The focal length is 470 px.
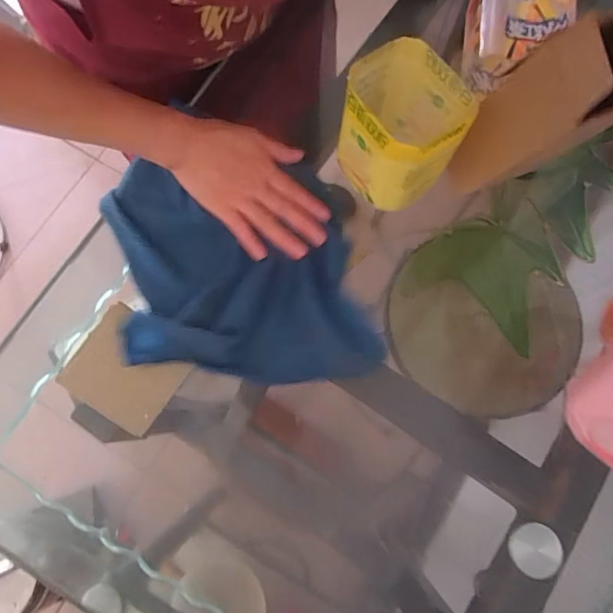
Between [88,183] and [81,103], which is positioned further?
[88,183]

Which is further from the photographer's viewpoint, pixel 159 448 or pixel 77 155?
pixel 77 155

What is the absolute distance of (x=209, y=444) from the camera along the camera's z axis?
2.285 feet

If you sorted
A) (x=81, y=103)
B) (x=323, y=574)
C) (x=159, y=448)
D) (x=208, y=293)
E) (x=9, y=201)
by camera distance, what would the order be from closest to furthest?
(x=81, y=103), (x=208, y=293), (x=323, y=574), (x=159, y=448), (x=9, y=201)

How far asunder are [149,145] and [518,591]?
0.517m

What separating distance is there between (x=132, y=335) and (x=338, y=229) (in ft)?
0.728

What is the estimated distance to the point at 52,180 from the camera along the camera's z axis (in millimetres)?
1239

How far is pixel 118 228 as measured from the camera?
0.465m

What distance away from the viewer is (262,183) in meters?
0.469

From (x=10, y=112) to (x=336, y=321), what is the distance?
31.2cm

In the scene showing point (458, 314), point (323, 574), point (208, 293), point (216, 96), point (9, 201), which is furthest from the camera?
point (9, 201)

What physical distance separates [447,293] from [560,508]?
333mm

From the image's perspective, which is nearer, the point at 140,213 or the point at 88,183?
the point at 140,213

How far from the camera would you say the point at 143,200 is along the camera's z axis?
477mm

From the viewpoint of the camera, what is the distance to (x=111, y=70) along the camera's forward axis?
0.459m

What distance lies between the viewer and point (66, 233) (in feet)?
4.092

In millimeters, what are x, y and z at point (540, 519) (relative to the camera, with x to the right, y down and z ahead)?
(213, 193, 429)

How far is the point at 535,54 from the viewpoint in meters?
0.323

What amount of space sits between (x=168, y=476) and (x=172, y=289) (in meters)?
0.744

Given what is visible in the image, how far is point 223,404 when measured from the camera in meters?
0.719

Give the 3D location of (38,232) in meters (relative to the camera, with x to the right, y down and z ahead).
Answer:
(-0.696, -0.192, 1.224)

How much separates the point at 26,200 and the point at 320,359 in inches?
44.62

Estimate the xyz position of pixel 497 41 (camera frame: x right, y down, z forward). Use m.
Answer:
(0.186, -0.259, 0.461)
